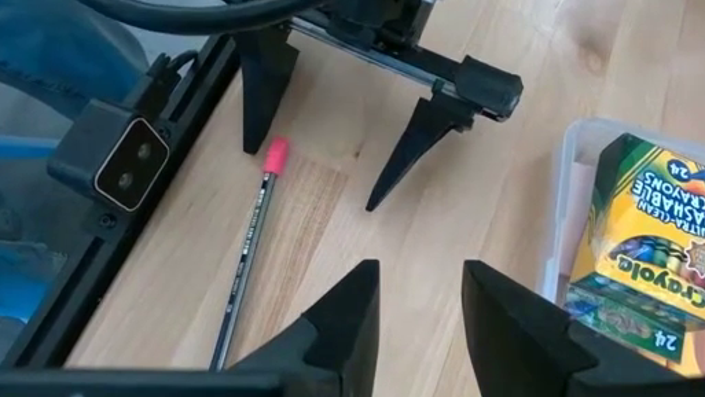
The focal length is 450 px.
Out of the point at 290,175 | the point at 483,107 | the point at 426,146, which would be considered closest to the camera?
the point at 483,107

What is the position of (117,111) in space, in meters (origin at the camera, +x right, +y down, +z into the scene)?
(-0.116, -0.043, 0.227)

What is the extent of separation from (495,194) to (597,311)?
0.303 feet

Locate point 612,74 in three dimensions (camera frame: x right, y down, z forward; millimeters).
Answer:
(194, -92, 322)

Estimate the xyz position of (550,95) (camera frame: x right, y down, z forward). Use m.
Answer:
(0.142, -0.074, 0.313)

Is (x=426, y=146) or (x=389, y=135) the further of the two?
(x=389, y=135)

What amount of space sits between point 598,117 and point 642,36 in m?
0.09

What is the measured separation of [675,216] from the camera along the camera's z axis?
0.24m

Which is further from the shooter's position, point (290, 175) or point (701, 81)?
point (701, 81)

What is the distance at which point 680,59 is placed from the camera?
33.0cm

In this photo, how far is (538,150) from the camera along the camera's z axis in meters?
0.30

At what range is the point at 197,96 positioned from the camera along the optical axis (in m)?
0.29

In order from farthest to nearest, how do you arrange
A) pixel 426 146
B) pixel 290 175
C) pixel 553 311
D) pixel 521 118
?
1. pixel 521 118
2. pixel 290 175
3. pixel 426 146
4. pixel 553 311

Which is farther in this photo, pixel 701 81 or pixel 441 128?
pixel 701 81

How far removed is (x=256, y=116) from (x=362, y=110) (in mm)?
72

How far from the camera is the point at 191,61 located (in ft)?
0.98

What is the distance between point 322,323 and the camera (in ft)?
0.24

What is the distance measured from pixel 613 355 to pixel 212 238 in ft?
0.79

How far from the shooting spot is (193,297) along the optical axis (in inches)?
10.14

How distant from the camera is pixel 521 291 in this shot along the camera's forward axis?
88 mm

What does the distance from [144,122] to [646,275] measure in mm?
277

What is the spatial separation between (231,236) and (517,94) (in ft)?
0.58

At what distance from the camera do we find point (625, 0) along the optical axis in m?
0.34
